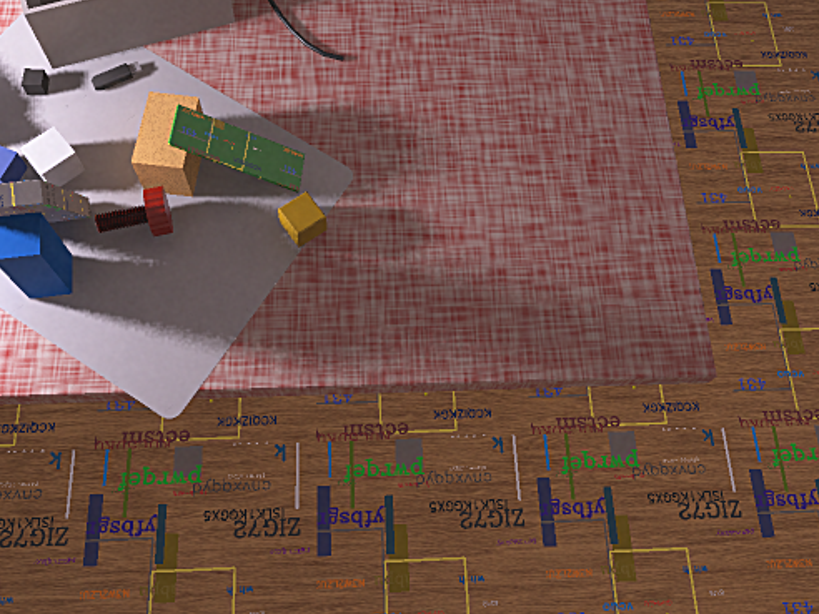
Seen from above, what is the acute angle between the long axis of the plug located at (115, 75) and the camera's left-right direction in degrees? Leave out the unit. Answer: 29
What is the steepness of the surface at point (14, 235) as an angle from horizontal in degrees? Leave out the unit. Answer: 0
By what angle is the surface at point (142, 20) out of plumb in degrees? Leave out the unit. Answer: 0
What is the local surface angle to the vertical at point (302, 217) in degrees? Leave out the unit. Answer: 89
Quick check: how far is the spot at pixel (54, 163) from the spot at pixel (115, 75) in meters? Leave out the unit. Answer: 0.132
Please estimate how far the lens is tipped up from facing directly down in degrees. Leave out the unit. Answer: 19
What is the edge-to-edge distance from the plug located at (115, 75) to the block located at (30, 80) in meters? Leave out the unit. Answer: 0.046
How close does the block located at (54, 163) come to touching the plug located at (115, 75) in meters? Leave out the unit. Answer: 0.070
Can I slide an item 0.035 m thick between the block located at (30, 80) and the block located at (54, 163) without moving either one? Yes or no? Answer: Yes.
